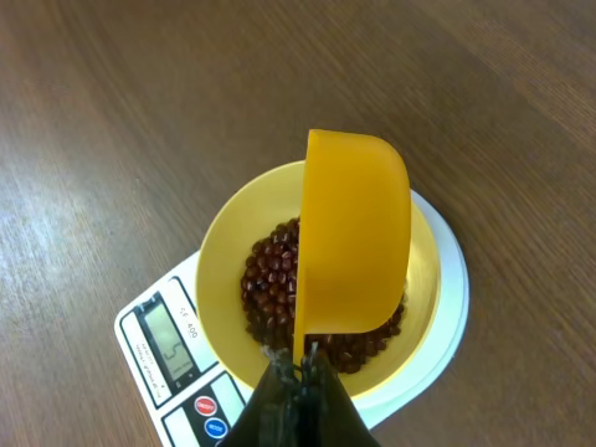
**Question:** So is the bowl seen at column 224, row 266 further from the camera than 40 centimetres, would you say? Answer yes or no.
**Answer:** No.

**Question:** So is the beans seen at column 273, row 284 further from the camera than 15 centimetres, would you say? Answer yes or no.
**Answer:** Yes.

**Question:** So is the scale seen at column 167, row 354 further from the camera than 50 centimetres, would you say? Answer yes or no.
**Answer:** No.

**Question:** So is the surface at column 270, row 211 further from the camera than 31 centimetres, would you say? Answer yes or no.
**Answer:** No.

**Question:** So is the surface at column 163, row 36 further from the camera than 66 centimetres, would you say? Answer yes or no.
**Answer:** No.

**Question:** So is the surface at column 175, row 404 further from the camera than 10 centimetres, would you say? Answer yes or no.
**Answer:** Yes.

